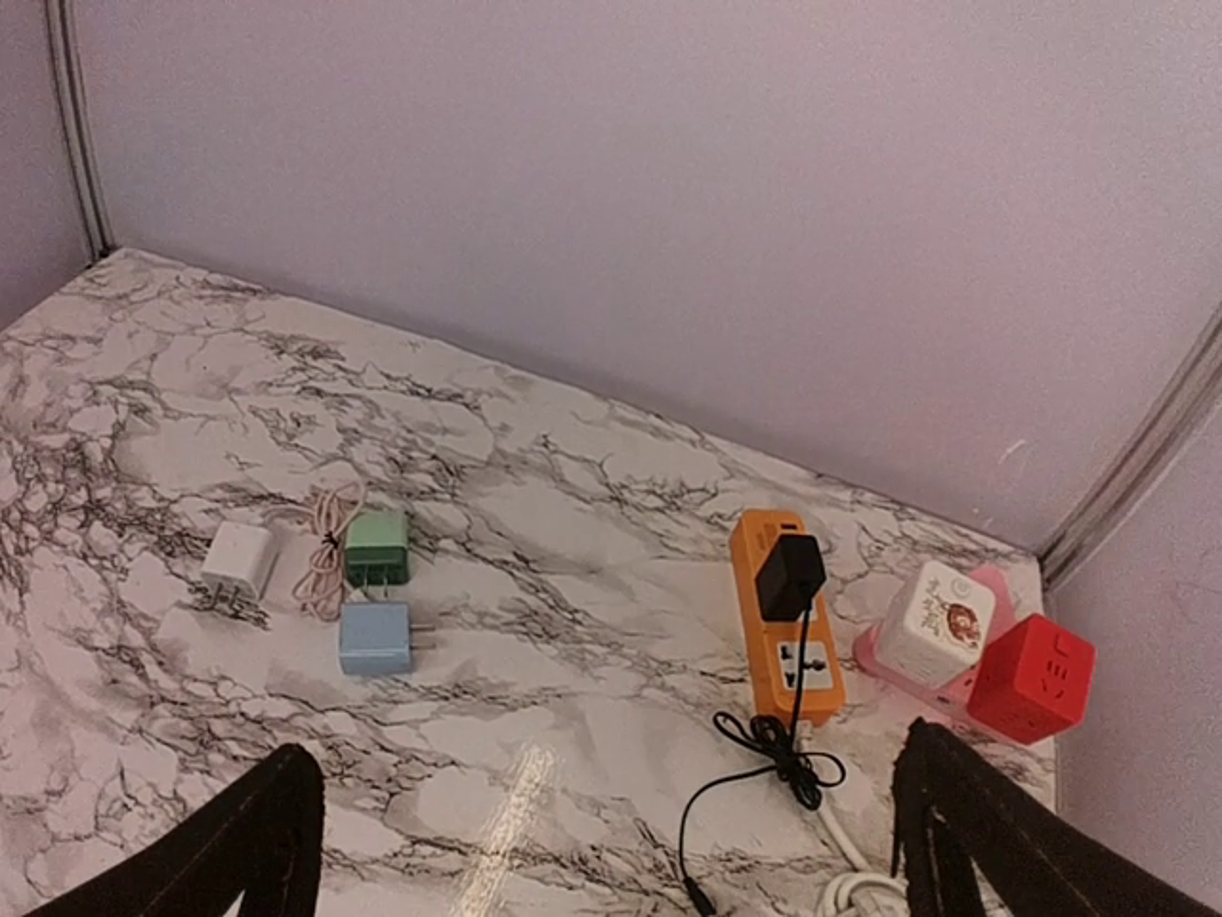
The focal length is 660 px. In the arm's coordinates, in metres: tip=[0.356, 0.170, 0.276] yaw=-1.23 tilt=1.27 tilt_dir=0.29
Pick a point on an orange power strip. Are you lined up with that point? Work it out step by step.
Orange power strip: pixel (781, 639)
Where the gripper would land, going straight down: below the image
Gap right in the image ≈ 0.153 m
Gap up in the image ≈ 0.172 m
Image right, in the arm's axes = (cos(yaw), sin(yaw)) = (cos(-1.23), sin(-1.23)) = (0.334, -0.942)
Image up, in the arm's axes = (-sin(yaw), cos(yaw)) = (0.942, 0.334)
Move = gap right × image right + gap up × image up = 0.153 × (0.334, -0.942) + 0.172 × (0.942, 0.334) = (0.213, -0.087) m
Target = tip + move = (0.356, 0.170) + (0.213, -0.087) = (0.569, 0.083) m
Length of the move = √(0.213² + (-0.087)²) = 0.230 m
Lined up (within 0.02 m)? 0.230 ≥ 0.02, so no
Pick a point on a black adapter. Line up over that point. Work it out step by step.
Black adapter: pixel (793, 574)
Where the gripper would land, going straight down: below the image
Gap right in the image ≈ 0.147 m
Gap up in the image ≈ 0.190 m
Image right, in the arm's axes = (cos(yaw), sin(yaw)) = (cos(-1.23), sin(-1.23)) = (0.334, -0.942)
Image up, in the arm's axes = (-sin(yaw), cos(yaw)) = (0.942, 0.334)
Move = gap right × image right + gap up × image up = 0.147 × (0.334, -0.942) + 0.190 × (0.942, 0.334) = (0.228, -0.075) m
Target = tip + move = (0.356, 0.170) + (0.228, -0.075) = (0.584, 0.095) m
Length of the move = √(0.228² + (-0.075)²) = 0.240 m
Lined up before the move (within 0.02 m)? 0.240 ≥ 0.02, so no
